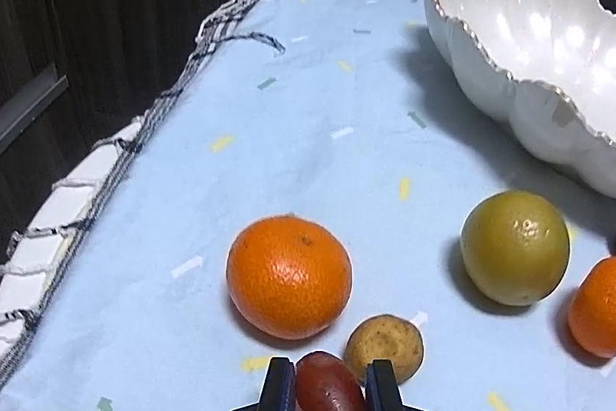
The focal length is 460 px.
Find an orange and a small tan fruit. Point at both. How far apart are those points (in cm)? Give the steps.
Orange: pixel (288, 266), depth ≈ 14.6 cm
Small tan fruit: pixel (386, 336), depth ≈ 14.8 cm
Offset in the image plane ≈ 4.0 cm
Depth offset = 14.8 − 14.6 = 0.2 cm
Distance = √(offset in the image plane² + depth offset²) = √(4.0² + 0.2²) = 4.0 cm
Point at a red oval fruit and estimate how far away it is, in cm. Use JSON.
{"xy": [328, 393], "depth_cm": 11.0}
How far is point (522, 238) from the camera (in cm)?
16.0
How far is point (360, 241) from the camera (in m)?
0.197
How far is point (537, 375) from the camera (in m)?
0.166
